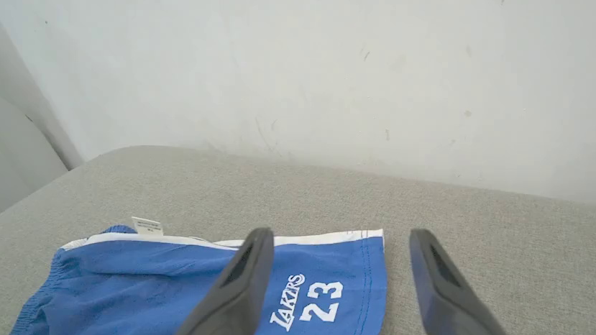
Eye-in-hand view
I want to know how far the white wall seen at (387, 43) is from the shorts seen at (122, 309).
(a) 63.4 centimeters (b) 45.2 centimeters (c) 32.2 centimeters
b
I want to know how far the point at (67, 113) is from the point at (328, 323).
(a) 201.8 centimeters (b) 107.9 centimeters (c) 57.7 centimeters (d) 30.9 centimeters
b
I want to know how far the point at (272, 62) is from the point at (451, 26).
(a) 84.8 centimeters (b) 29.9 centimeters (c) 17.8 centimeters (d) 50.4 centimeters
b
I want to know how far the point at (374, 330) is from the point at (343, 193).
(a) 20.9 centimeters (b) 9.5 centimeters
a
